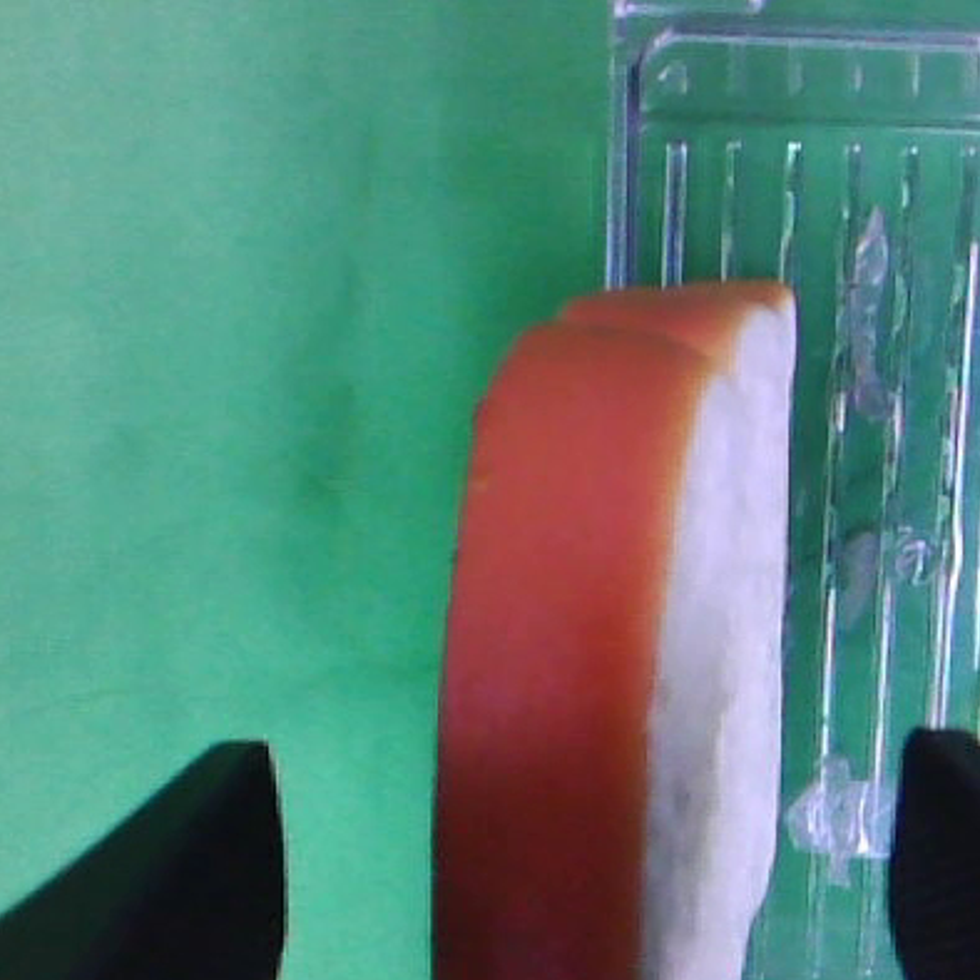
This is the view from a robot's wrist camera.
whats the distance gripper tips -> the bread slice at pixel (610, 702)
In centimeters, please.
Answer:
About 2.3 cm
